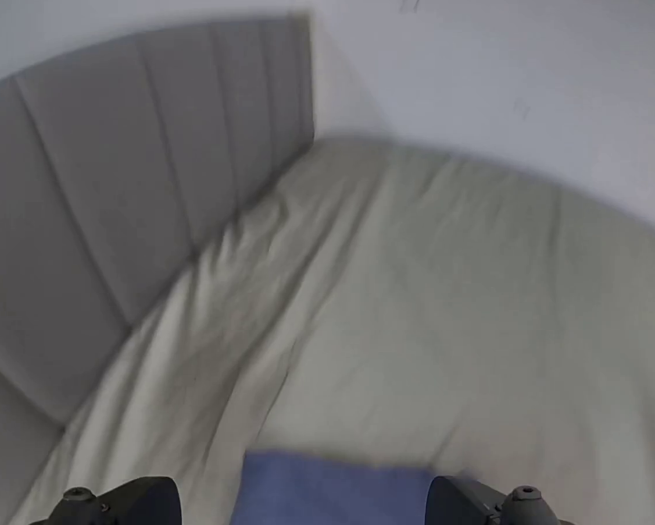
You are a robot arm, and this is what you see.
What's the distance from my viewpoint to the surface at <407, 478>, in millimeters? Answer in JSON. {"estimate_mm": 269}
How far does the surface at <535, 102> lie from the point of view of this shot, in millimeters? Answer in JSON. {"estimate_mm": 749}
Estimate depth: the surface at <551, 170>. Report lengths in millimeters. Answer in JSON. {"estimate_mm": 838}
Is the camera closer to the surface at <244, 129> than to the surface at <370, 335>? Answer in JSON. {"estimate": false}
